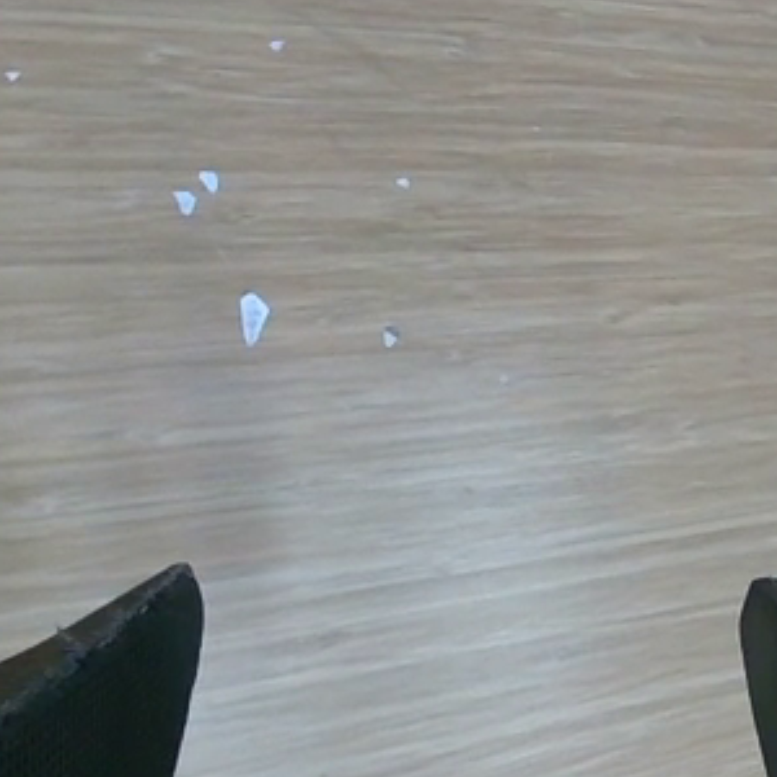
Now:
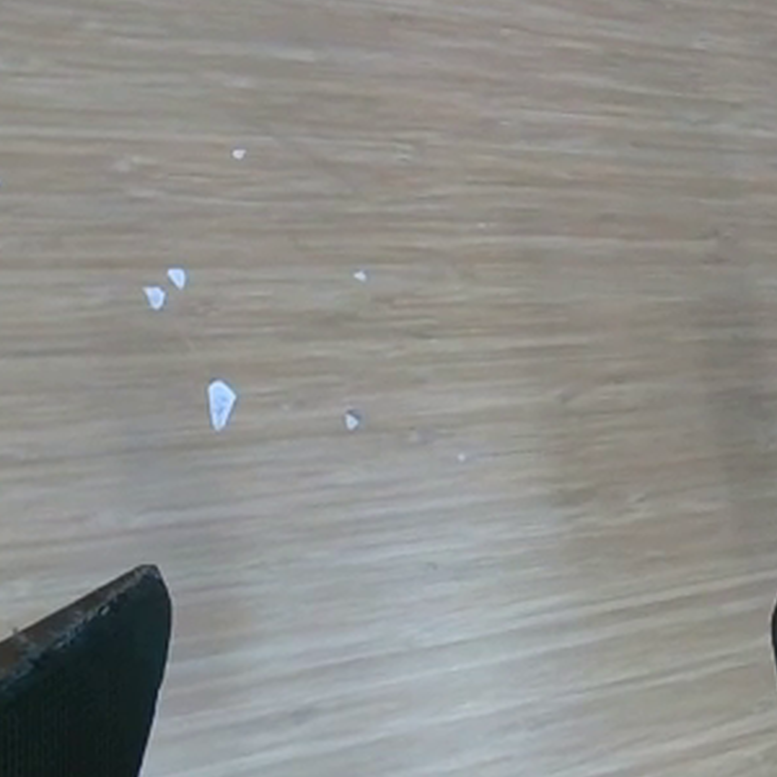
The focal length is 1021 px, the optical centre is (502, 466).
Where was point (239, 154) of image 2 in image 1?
[277, 45]
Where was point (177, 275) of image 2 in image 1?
[209, 179]
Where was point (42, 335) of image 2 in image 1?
[67, 241]
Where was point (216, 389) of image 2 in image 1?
[249, 302]
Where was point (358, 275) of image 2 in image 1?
[401, 182]
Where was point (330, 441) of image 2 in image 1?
[366, 359]
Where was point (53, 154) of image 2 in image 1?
[77, 43]
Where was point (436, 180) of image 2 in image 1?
[488, 77]
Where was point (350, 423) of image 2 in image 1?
[389, 340]
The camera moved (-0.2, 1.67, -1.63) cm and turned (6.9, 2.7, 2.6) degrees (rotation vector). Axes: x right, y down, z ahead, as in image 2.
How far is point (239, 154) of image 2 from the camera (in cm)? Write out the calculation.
Match in image 1: (277, 45)
Lens distortion: small
With the camera's turn undone = (277, 45) rotated by (-6.9, -2.7, -2.6) degrees = (220, 190)
Parallax in y = 190 − 154 = 36 px
Pixels from centre = 190 − 466 = -276 px
Depth = (focal length × move down − pixels from centre × move ahead) ÷ parallax = (1021 × 1.67 − (-276) × (-1.63)) ÷ 36 = (1705.07 − 449.88) ÷ 36 = 1255.19 ÷ 36 = 34.9 cm
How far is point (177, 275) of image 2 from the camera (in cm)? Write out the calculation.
Match in image 1: (209, 179)
Lens distortion: small
With the camera's turn undone = (209, 179) rotated by (-6.9, -2.7, -2.6) degrees = (154, 319)
Parallax in y = 319 − 275 = 44 px
Pixels from centre = 319 − 466 = -147 px
Depth = (focal length × move down − pixels from centre × move ahead) ÷ parallax = (1021 × 1.67 − (-147) × (-1.63)) ÷ 44 = (1705.07 − 239.61) ÷ 44 = 1465.46 ÷ 44 = 33.3 cm
